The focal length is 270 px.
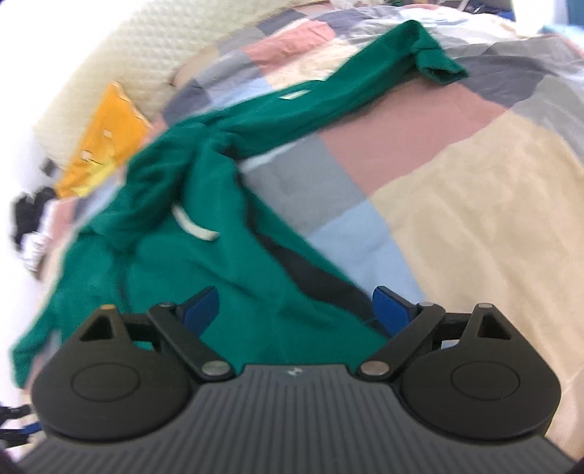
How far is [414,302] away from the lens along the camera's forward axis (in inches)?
7.26

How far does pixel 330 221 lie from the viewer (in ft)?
0.895

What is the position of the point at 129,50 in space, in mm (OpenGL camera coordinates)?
(-690, 724, -774)

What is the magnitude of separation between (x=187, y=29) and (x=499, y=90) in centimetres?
106.4

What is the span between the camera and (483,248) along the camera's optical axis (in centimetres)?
17.9

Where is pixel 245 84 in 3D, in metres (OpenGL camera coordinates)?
(-0.147, 0.403, -0.683)

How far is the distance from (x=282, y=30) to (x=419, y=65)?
22.33 inches

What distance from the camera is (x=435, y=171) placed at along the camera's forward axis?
0.821 ft

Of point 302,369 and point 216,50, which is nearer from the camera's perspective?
point 302,369

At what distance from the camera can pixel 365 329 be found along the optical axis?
0.609 feet

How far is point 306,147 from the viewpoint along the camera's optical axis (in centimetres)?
38.4

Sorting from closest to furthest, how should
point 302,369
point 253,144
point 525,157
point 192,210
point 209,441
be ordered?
point 209,441
point 302,369
point 525,157
point 192,210
point 253,144

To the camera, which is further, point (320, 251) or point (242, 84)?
point (242, 84)

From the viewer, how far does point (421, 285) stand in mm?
190

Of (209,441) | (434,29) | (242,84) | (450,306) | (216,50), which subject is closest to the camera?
(209,441)

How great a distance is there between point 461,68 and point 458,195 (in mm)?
266

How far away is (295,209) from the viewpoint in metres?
0.310

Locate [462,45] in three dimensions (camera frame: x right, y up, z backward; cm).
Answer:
(32.4, 35.5, -36.8)

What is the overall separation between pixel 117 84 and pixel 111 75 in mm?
67

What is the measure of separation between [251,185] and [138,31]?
0.996 meters

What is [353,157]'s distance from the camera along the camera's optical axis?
32.6 centimetres

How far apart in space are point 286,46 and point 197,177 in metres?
0.526
